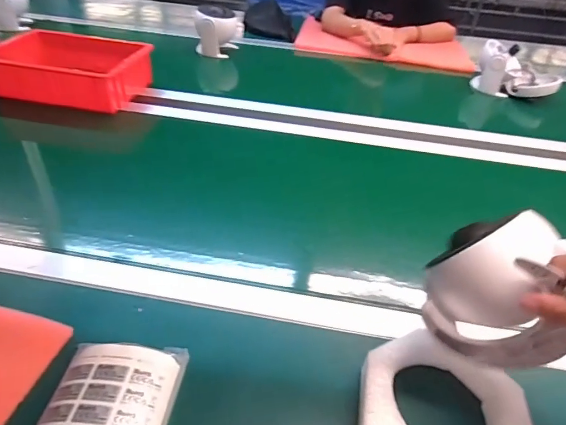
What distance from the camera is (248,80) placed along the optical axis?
1.251 m

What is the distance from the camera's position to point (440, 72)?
3.604ft

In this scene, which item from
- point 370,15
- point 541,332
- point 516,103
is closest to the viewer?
point 541,332

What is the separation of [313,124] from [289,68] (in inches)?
16.86

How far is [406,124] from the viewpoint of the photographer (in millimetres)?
853

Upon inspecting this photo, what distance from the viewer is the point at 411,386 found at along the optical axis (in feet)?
1.383

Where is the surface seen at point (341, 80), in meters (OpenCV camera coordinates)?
(0.180, -0.402, 1.235)

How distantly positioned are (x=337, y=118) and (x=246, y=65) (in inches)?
18.36

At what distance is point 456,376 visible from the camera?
421mm

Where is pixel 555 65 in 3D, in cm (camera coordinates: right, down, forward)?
(94.0, -50.8, 138.8)

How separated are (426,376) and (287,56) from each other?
103.3 centimetres

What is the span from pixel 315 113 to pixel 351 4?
69.4cm

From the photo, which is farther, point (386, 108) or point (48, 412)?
point (386, 108)

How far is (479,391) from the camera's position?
1.312 feet

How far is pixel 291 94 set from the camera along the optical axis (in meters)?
1.277

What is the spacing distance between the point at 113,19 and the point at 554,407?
1.519m

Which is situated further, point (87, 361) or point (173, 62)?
point (173, 62)

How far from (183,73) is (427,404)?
1.106 m

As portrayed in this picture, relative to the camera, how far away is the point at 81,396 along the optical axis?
0.361 m

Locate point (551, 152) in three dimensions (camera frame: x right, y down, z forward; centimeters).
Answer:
(54.4, -12.2, 81.7)

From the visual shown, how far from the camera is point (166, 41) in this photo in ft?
3.851

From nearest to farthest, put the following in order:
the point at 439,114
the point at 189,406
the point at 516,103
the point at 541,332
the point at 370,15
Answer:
the point at 541,332, the point at 189,406, the point at 516,103, the point at 439,114, the point at 370,15
